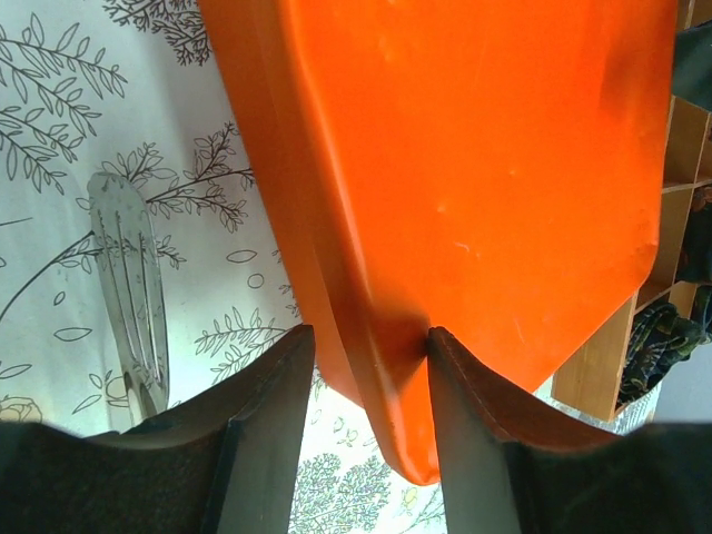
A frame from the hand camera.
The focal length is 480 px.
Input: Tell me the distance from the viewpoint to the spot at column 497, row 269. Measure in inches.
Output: 6.2
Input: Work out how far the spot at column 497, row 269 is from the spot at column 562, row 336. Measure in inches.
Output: 2.6
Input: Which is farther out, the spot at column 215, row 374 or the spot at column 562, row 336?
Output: spot at column 562, row 336
